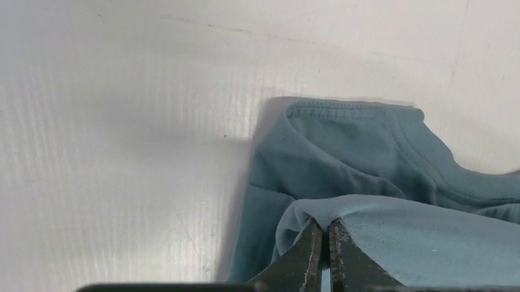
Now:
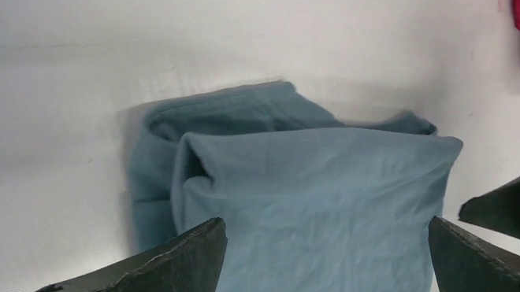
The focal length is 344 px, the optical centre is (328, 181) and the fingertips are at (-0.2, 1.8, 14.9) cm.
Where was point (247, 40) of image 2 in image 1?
[392, 61]
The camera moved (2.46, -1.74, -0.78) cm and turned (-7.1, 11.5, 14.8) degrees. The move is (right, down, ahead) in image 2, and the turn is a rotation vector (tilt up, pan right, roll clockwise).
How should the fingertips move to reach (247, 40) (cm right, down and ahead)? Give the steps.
Same point in image 1: (392, 61)
Lens distortion: small
With the camera's turn undone = (392, 61) rotated by (7.1, -11.5, -14.8) degrees = (285, 8)
Parallax in x = 285 - 247 = 38 px
Pixels from centre = 285 - 328 = -43 px
Depth = (focal length * move right - pixels from centre * move ahead) / parallax = (344 * 2.46 - (-43) * (-0.78)) / 38 = (846.24 - 33.54) / 38 = 812.7 / 38 = 21.4 cm
Right of the camera = (x - centre x) * depth / focal length = (247 - 328) * 21.4 / 344 = -5.0 cm
Down from the camera = (y - centre y) * depth / focal length = (40 - 181) * 21.4 / 344 = -8.8 cm
Offset = (right, down, depth) - fingertips = (-5.0, -8.8, 21.4) - (-0.2, 1.8, 14.9) = (-4.8, -10.6, 6.5) cm
Is that point where the fingertips would close? no
